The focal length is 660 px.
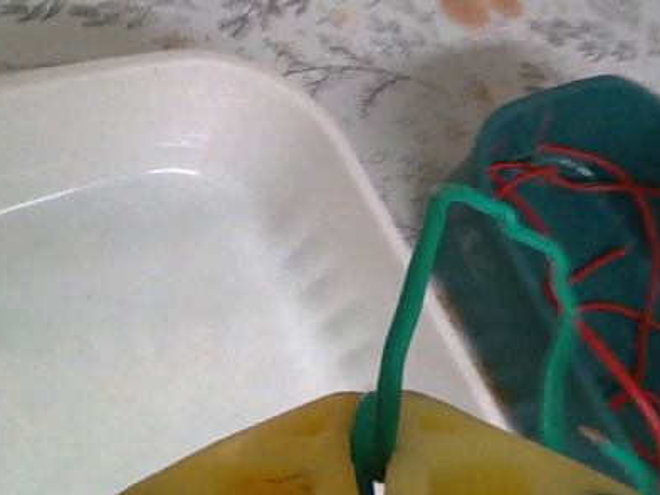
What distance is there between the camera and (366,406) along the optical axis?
8.7 centimetres

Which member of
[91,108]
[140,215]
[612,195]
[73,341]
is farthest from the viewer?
[612,195]

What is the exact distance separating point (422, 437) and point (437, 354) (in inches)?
5.76

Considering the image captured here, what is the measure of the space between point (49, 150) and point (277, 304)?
0.10 metres

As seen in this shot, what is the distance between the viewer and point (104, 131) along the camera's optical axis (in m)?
0.22

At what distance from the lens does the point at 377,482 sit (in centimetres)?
7.8

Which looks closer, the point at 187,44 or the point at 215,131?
the point at 215,131

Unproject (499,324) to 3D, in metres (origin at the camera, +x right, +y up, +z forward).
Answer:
(0.070, -0.032, 0.271)

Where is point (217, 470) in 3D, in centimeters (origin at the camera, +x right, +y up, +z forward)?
(-1.2, -2.4, 7.4)

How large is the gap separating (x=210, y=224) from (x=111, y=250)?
40mm

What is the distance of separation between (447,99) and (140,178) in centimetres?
18.2

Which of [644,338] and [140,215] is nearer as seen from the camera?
[140,215]

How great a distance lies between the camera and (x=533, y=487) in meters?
0.07

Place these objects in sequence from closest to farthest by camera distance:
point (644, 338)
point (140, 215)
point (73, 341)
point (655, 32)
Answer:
1. point (73, 341)
2. point (140, 215)
3. point (644, 338)
4. point (655, 32)

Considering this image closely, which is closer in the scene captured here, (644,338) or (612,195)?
(644,338)

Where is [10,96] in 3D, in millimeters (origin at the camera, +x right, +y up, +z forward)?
(-91, 43, 187)

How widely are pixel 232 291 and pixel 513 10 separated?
28.3 cm

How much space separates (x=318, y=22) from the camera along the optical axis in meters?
0.34

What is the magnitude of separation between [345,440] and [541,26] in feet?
1.34

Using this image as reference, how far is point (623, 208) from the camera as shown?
0.37 meters

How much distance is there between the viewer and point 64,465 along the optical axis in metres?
0.22

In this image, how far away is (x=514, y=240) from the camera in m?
0.25

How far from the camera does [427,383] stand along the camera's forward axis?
230mm
